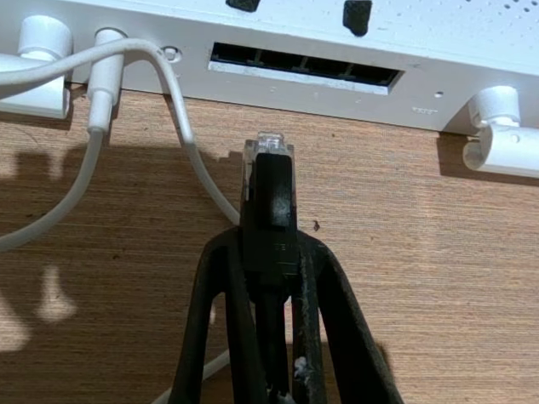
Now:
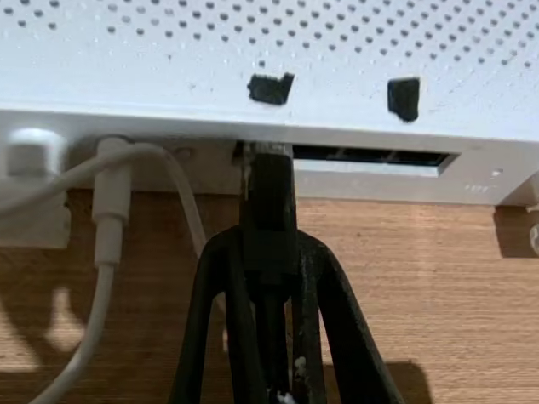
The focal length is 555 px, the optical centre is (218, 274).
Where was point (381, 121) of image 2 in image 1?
[336, 33]
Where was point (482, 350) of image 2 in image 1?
[416, 249]
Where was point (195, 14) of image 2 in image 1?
out of view
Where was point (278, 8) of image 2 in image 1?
out of view
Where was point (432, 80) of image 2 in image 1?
[383, 3]
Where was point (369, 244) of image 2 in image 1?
[328, 155]
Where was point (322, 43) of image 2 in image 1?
out of view
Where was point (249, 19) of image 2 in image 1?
out of view
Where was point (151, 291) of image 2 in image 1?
[137, 175]
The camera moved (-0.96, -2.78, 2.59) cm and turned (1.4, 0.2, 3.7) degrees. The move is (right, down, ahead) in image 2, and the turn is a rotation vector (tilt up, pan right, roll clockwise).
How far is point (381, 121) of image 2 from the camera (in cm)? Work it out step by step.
Match in image 1: (336, 33)
Lens distortion: small
Without the rotation = (336, 33) rotated by (-1.4, -0.2, -3.7) degrees = (318, 42)
Disparity in y = 42 - 121 = -79 px
Pixels from centre = 42 - 274 = -232 px
Depth = (focal length · move down - pixels from centre · move ahead) / disparity = (555 · (-2.78) - (-232) · 2.59) / (-79) = (-1542.9 - (-600.88)) / (-79) = -942.02 / (-79) = 11.9 cm
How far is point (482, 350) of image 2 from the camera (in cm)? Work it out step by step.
Match in image 1: (416, 249)
Lens distortion: small
Without the rotation = (416, 249) rotated by (-1.4, -0.2, -3.7) degrees = (412, 250)
Disparity in y = 250 - 350 = -100 px
Pixels from centre = 250 - 274 = -24 px
Depth = (focal length · move down - pixels from centre · move ahead) / disparity = (555 · (-2.78) - (-24) · 2.59) / (-100) = (-1542.9 - (-62.16)) / (-100) = -1480.74 / (-100) = 14.8 cm
